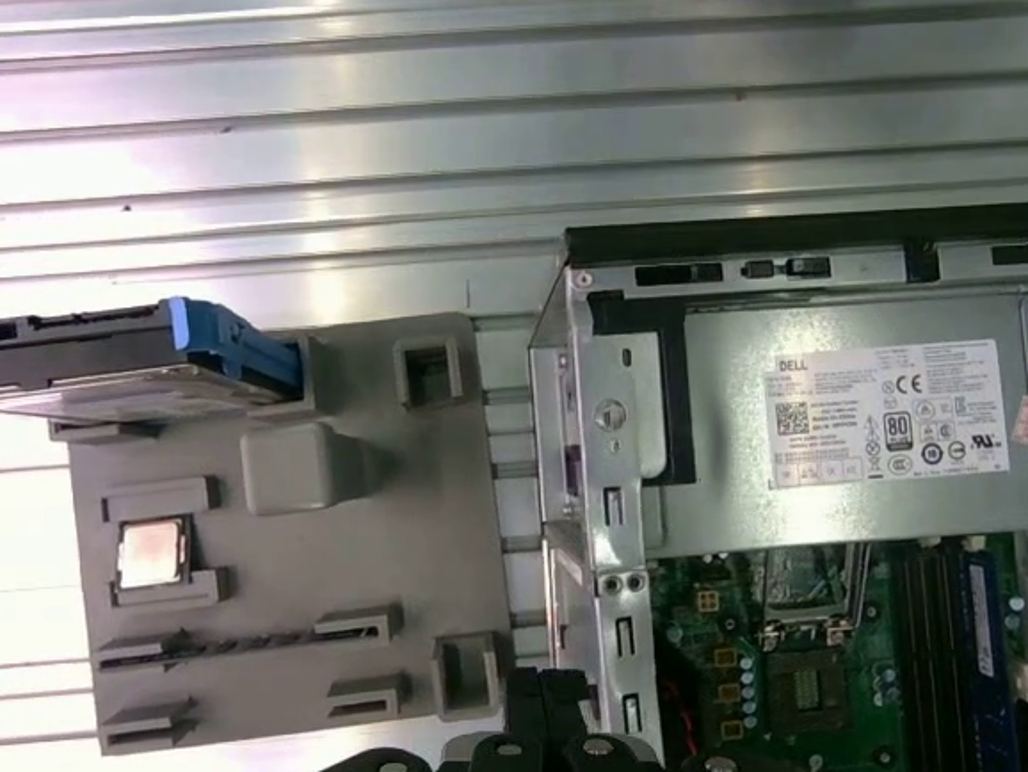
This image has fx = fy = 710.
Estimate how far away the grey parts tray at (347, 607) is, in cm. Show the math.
Physical size ≈ 21.6 cm
Opposite edges: (82, 562), (495, 511)
Size in the image = sqrt((495 - 82)^2 + (562 - 511)^2) = 416 px
Depth = focal length * physical size / size in the image = 710 * 21.6 / 416 = 36.9 cm
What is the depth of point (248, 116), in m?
0.38
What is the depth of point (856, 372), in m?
0.22
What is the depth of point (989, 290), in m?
0.22
